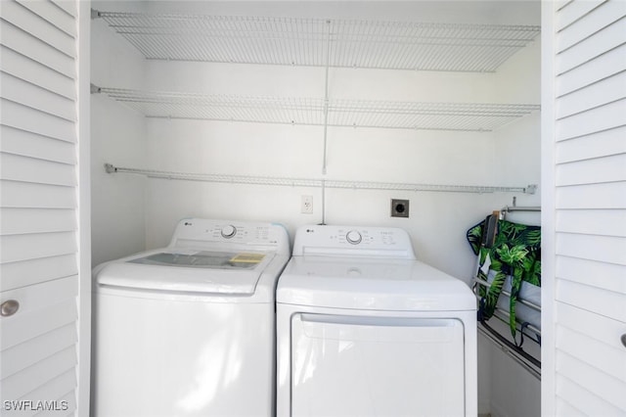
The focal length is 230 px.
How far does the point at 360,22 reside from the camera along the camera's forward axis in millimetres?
1131

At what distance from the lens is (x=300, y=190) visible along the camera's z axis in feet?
4.99

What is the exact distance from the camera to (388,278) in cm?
86

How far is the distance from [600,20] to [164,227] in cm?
205

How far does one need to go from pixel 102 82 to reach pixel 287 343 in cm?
151

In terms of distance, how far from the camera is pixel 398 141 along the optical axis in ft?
4.97

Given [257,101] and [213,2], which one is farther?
[213,2]

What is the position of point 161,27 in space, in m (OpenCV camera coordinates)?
(-0.84, -1.01, 1.30)

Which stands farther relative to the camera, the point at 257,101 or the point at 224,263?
the point at 257,101

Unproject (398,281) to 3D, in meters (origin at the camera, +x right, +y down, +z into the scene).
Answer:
(0.30, 0.26, 0.82)

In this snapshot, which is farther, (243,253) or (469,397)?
(243,253)

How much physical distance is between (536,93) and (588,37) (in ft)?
2.41

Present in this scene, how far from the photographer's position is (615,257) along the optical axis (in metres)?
0.57

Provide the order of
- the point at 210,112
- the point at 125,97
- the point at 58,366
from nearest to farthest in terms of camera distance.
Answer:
the point at 58,366 → the point at 125,97 → the point at 210,112

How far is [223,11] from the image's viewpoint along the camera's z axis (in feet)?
4.83

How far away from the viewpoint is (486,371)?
1.52 meters

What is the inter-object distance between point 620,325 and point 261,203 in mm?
1477

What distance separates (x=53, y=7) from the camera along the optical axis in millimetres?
680

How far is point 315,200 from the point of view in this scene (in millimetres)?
1520

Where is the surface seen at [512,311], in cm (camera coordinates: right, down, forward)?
(86, 45, 101)

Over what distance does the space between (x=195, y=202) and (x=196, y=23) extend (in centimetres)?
102

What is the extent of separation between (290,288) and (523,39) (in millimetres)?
1666

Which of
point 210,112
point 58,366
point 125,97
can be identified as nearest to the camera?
point 58,366
